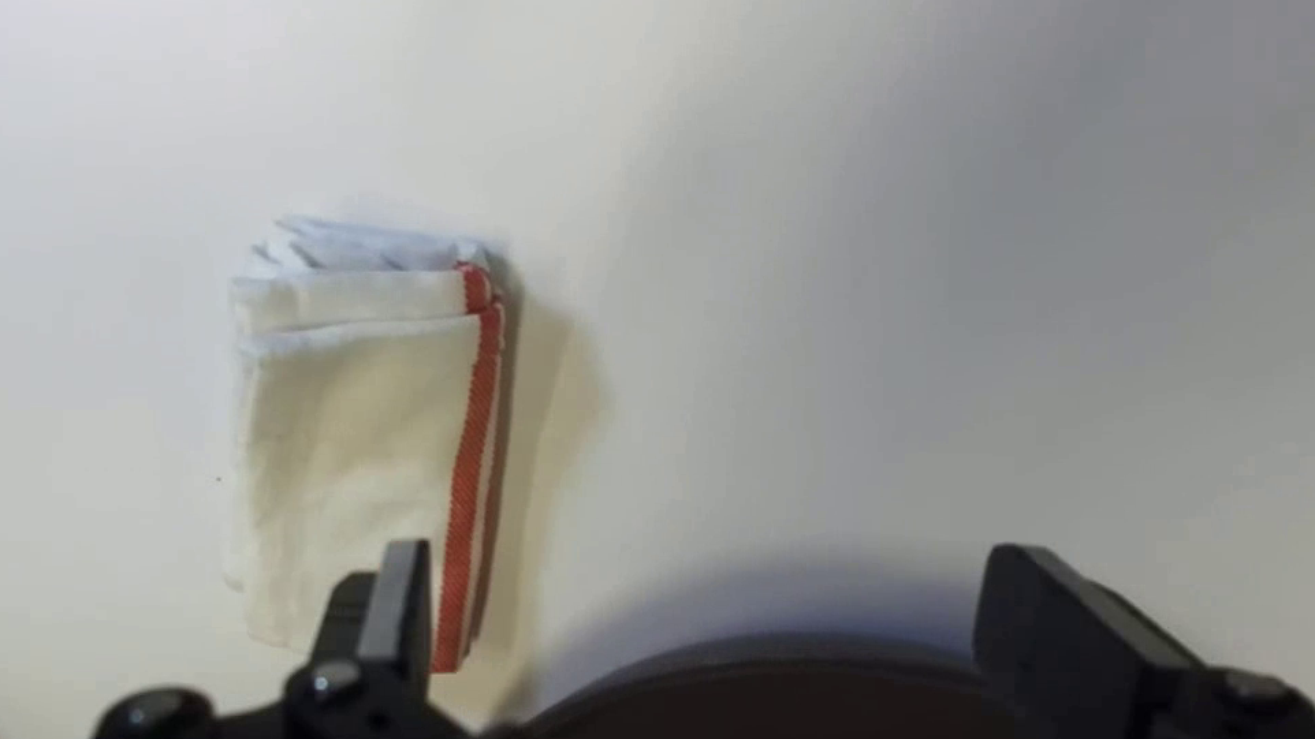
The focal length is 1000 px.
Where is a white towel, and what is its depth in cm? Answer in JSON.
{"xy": [368, 312], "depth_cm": 31.9}
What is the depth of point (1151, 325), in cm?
28.9
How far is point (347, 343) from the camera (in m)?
0.320
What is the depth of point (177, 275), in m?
0.371
